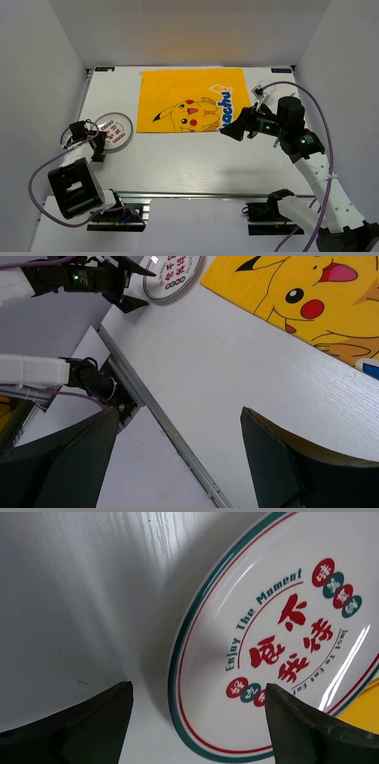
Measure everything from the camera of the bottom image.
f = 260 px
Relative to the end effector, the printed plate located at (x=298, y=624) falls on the right.
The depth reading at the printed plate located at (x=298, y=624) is 18.9 centimetres.
